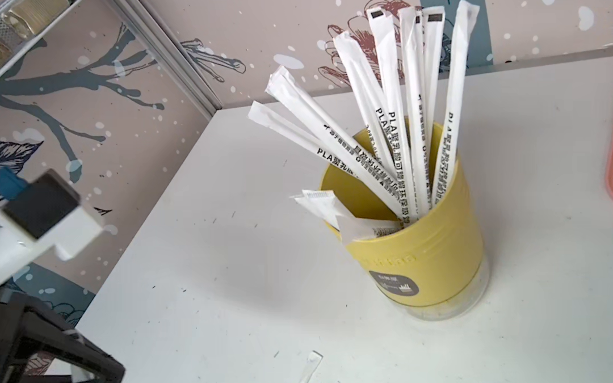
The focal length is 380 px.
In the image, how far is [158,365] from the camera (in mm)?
519

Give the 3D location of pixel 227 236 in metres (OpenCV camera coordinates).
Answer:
(-0.122, 0.067, 0.605)

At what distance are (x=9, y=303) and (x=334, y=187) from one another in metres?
0.240

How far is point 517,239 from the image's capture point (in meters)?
0.372

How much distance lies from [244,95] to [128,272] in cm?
42.9

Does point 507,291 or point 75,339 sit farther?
point 507,291

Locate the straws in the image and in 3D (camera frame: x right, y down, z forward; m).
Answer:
(391,113), at (0.068, -0.057, 0.299)

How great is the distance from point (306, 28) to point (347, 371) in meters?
0.529

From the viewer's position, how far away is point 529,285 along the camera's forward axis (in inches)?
13.46

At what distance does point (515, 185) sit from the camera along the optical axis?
16.06 inches

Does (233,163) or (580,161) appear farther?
(233,163)

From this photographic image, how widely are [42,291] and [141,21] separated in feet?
1.693

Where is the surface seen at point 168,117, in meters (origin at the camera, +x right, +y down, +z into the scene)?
(-0.307, -0.154, 0.876)

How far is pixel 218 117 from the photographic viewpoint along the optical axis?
2.835ft

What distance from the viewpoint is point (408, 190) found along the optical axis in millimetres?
314

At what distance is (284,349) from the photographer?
43.5cm

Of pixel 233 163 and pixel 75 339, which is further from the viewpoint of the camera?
pixel 233 163

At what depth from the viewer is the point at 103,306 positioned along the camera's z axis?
26.10 inches
